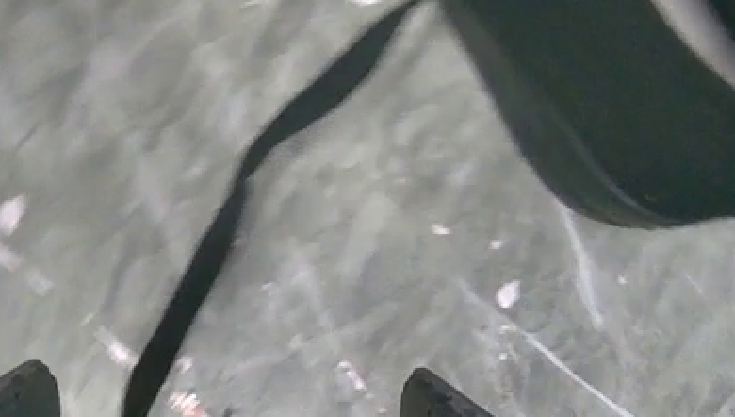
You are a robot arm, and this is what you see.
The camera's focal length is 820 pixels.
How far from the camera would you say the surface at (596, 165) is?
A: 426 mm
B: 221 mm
B
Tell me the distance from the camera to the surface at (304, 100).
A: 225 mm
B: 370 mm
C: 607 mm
A
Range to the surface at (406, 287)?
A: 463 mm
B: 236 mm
B
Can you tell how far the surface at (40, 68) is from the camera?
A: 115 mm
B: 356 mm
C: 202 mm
C
